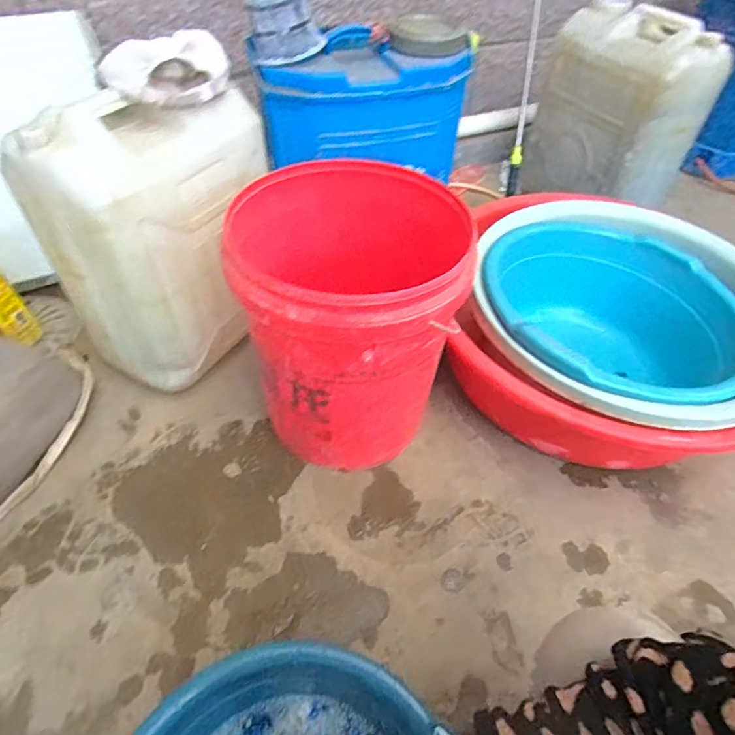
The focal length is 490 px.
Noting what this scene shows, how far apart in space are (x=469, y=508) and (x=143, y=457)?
520 millimetres

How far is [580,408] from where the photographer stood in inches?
25.58

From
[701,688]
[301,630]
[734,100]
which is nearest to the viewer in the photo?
[701,688]

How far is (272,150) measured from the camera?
82.0cm

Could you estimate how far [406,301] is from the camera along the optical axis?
512mm

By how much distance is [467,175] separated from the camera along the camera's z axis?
55.73 inches

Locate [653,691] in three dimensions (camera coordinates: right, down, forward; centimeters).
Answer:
(15.9, 18.0, 27.1)

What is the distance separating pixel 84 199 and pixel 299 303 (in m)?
0.304

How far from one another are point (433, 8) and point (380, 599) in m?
1.331

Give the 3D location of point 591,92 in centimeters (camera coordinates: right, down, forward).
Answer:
(50.0, -61.5, 109.1)

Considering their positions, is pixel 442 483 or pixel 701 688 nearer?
pixel 701 688

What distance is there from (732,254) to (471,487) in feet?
1.985

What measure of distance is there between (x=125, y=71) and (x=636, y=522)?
94.3 centimetres

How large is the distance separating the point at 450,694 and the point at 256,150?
80.0cm

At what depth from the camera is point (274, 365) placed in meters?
0.624

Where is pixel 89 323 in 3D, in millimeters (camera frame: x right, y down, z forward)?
(-444, -70, 778)

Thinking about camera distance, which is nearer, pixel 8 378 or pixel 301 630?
pixel 301 630

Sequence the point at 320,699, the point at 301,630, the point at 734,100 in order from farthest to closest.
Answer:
the point at 734,100
the point at 301,630
the point at 320,699

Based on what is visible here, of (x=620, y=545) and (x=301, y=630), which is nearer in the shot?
(x=301, y=630)

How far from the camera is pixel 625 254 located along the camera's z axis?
911 mm

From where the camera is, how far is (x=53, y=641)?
60.7 centimetres

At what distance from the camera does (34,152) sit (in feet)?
1.870

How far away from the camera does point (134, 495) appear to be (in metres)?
0.737
